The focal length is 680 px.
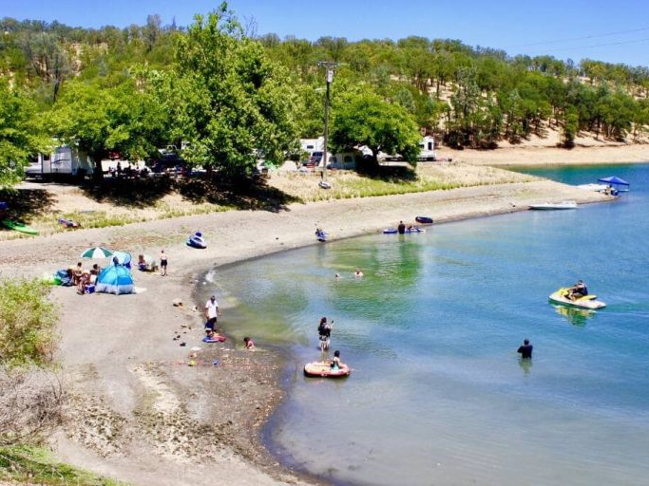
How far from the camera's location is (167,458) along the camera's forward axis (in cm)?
2261

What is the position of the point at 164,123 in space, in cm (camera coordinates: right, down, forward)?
(-1526, -1140, 6568)

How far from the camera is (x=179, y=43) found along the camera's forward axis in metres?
72.5

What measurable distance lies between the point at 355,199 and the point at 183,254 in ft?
95.8

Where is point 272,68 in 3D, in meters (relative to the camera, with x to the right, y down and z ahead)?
(-5.44, -18.17, 71.33)

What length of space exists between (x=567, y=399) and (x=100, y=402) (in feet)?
62.2

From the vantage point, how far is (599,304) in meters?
42.0

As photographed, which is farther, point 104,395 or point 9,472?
point 104,395

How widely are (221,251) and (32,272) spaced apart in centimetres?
1626

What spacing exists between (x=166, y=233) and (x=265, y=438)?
35.6 metres

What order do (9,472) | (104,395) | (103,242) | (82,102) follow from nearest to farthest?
(9,472) < (104,395) < (103,242) < (82,102)

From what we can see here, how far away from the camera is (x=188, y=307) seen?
40.6 meters

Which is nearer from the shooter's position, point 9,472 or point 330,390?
point 9,472

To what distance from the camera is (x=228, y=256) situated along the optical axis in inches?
2195

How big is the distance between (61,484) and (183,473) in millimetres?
5545

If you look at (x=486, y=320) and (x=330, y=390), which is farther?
(x=486, y=320)

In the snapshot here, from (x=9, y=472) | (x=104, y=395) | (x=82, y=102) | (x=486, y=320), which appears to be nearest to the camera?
(x=9, y=472)

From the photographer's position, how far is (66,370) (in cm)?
2891

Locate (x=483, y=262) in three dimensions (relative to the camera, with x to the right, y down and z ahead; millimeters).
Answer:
(12982, 1594, 55591)

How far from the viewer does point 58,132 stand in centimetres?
6159

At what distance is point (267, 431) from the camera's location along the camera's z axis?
25.4 m

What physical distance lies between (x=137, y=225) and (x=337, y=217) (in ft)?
71.6

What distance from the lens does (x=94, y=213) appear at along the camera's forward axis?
5963 centimetres
